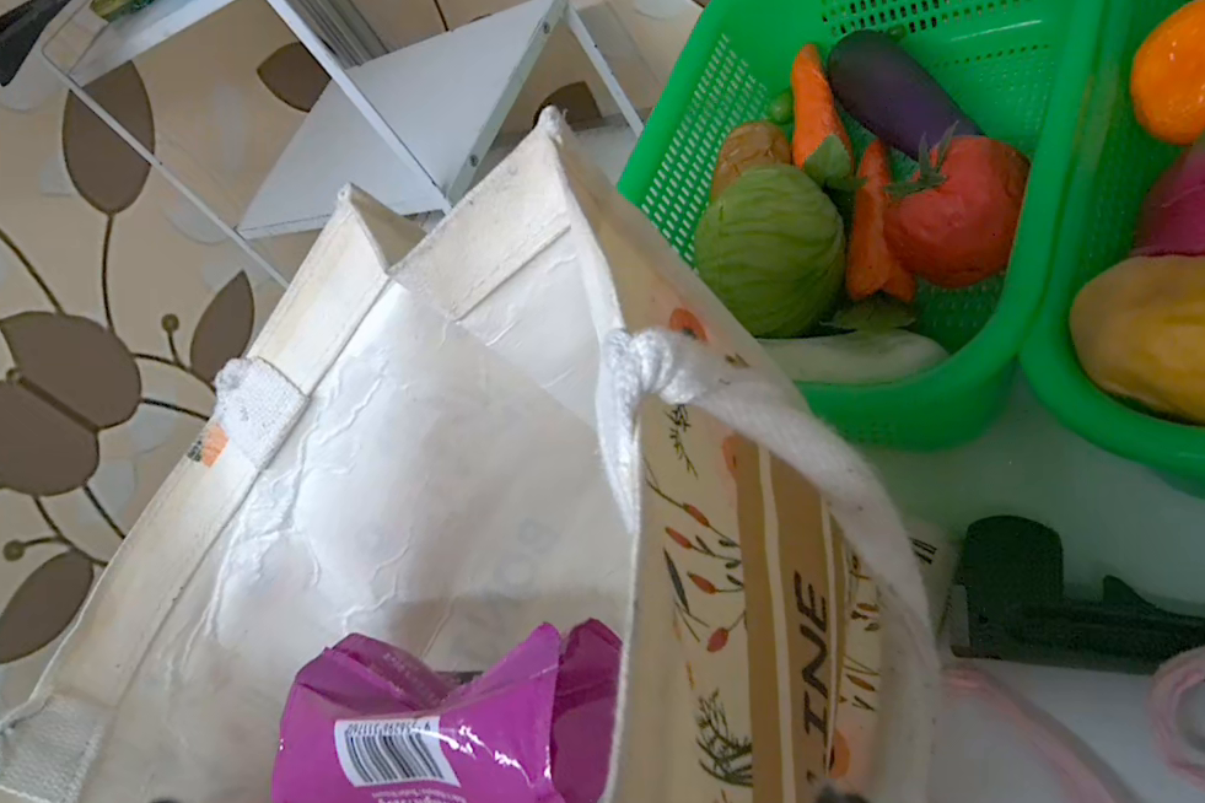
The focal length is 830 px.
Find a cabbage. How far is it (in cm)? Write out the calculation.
Location: (772, 228)
Endpoints: (725, 192), (827, 310)
Size in pixels = sqrt((827 - 725)^2 + (310 - 192)^2) = 156 px
Physical size ≈ 8.5 cm
Depth = focal length * physical size / size in pixels = 830 * 8.5 / 156 = 45.2 cm
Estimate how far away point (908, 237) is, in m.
0.434
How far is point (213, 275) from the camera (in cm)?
83.3
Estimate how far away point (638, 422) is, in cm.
17.6
